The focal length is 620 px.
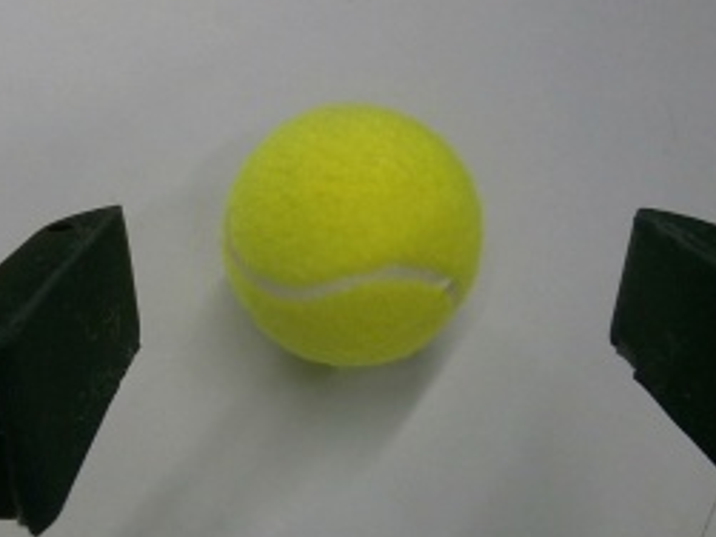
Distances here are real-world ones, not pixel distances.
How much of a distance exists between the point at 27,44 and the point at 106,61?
2.8 centimetres

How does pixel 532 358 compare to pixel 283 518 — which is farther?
pixel 532 358

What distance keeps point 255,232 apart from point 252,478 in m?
0.064

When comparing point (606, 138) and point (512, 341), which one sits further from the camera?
point (606, 138)

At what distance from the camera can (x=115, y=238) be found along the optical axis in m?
0.096

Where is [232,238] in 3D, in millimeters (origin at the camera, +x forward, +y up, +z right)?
(145, 7, -30)

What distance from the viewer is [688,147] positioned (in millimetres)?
267

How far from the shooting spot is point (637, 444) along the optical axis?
18.6cm

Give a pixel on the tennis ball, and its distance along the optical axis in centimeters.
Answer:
[352, 235], 13.0 centimeters

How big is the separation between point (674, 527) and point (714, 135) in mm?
178

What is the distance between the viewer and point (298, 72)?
0.239 meters

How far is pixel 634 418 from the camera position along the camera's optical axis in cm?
19.0

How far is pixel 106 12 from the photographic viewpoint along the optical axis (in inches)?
9.24

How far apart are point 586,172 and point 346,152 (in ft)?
0.467

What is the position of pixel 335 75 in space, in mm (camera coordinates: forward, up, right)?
(242, 74, -9)

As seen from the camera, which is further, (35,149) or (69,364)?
(35,149)

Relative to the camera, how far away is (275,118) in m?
0.224

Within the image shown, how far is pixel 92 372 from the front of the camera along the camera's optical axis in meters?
0.087
